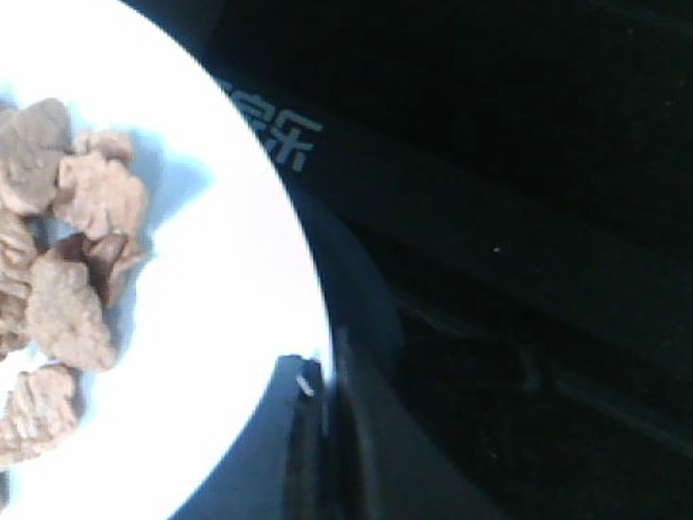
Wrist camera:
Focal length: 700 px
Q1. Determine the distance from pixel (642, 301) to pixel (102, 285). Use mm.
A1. 128 millimeters

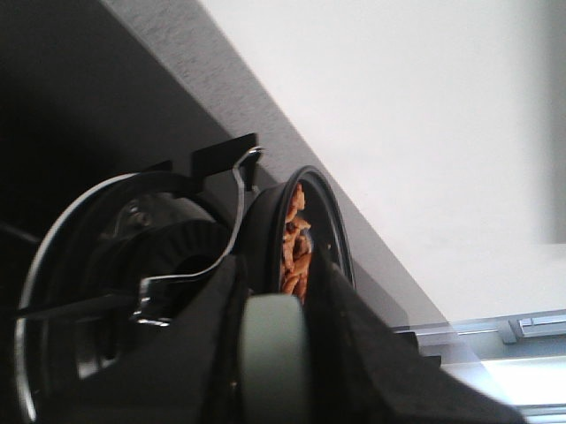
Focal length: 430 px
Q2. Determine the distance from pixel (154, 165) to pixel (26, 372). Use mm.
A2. 142 millimeters

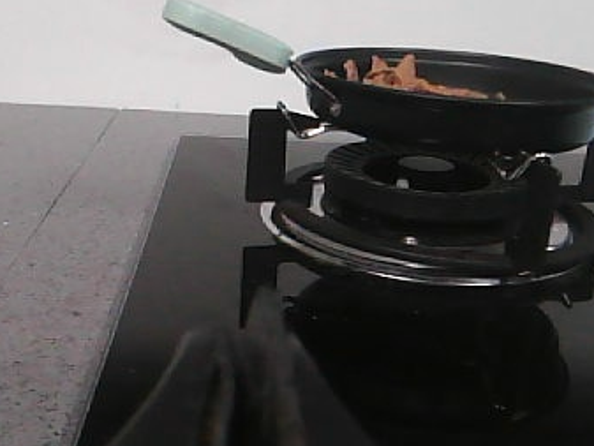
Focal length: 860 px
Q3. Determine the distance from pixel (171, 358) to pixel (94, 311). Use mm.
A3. 61 millimeters

